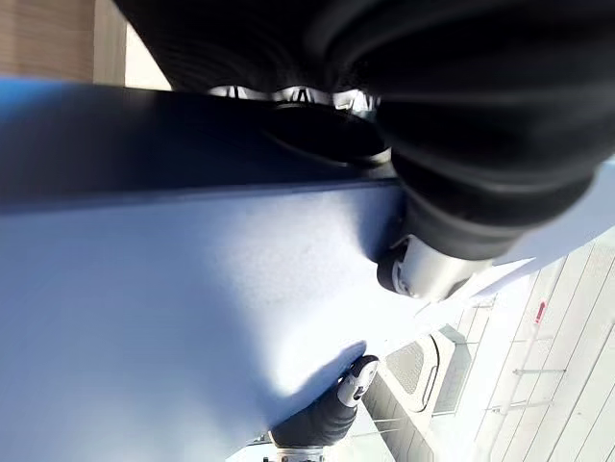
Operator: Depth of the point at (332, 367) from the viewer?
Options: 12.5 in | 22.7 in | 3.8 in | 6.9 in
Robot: 6.9 in
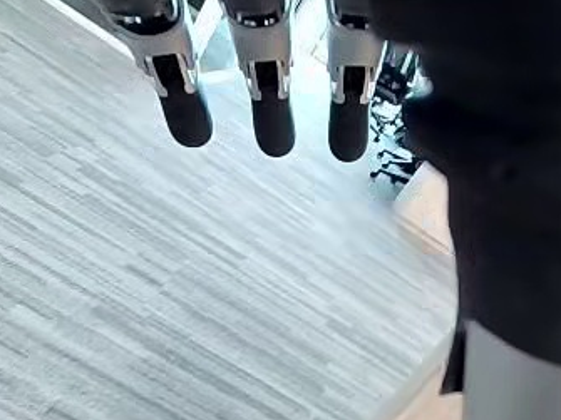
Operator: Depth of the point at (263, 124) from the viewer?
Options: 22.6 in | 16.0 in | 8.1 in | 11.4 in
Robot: 8.1 in
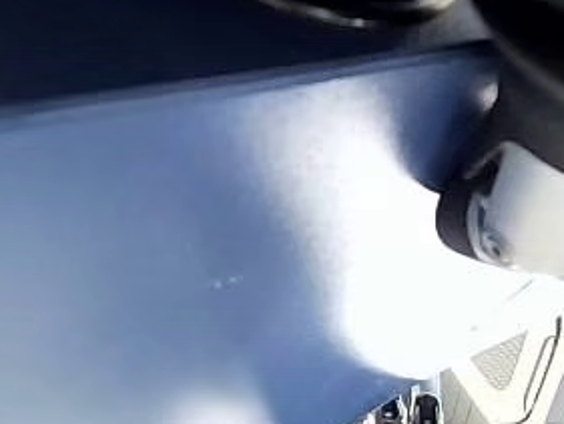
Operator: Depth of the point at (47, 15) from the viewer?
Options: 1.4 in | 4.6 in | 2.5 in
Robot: 2.5 in
